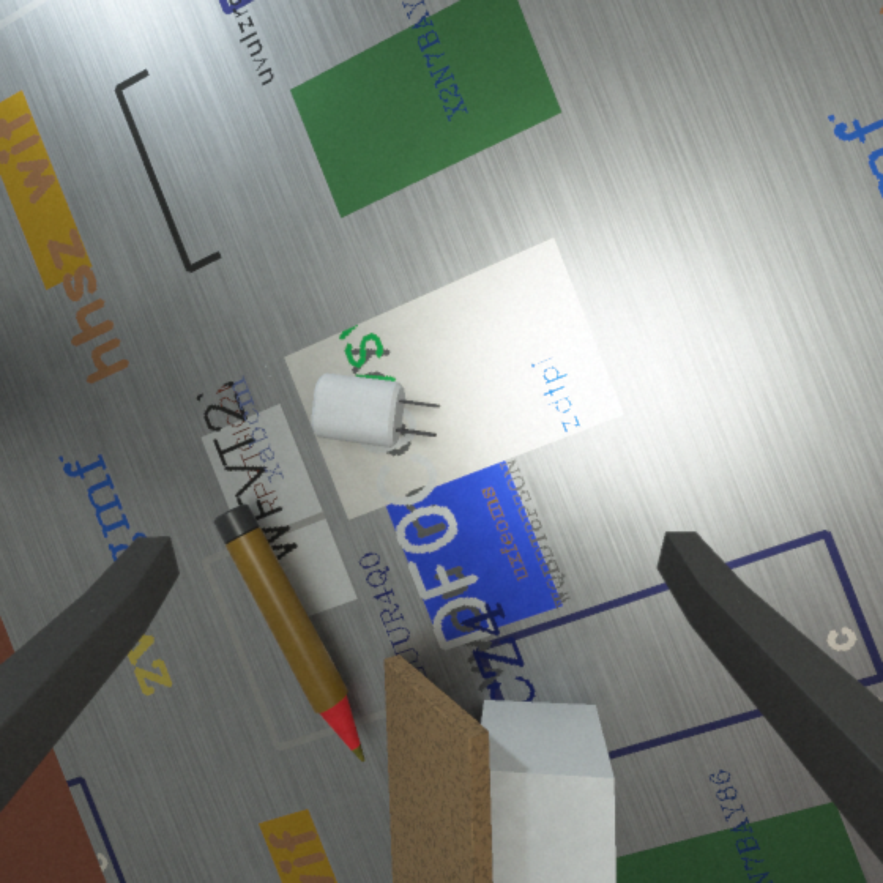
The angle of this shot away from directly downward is 9 deg.
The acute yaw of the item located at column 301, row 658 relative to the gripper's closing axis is 61 deg.
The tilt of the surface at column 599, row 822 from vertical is 90 deg.
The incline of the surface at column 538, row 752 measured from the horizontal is 90 deg.
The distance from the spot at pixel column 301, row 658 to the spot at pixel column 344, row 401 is 11.7 centimeters.
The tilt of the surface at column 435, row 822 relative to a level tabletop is 52 deg.
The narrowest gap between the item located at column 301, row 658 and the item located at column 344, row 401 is 4.9 centimeters.
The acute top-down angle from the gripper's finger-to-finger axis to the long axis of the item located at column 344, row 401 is 8 deg.
